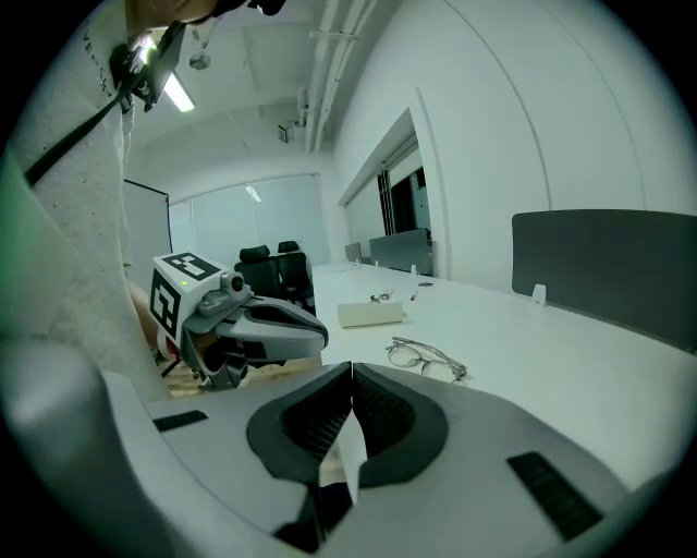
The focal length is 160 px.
Of the point at (269, 237) and the point at (384, 172), the more distant from the viewpoint is the point at (269, 237).
The point at (334, 185) is farther from the camera than the point at (386, 168) by 1.22 metres.
The photo places the point at (363, 136) at a depth of 1.36 metres.
Between the point at (363, 136) and the point at (384, 172), the distance is 0.44 metres.
The direct distance between the point at (386, 168) and the point at (203, 274) works out to 1.77 metres.
